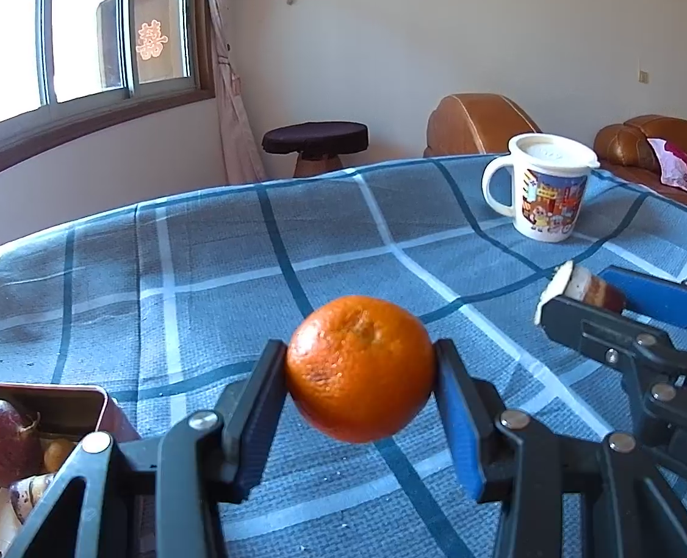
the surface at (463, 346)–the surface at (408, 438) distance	81 mm
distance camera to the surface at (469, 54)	1923 mm
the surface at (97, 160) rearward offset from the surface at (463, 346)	944 mm
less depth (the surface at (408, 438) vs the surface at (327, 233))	the surface at (408, 438)
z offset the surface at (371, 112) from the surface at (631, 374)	2144 mm
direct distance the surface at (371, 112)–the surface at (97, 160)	1677 mm
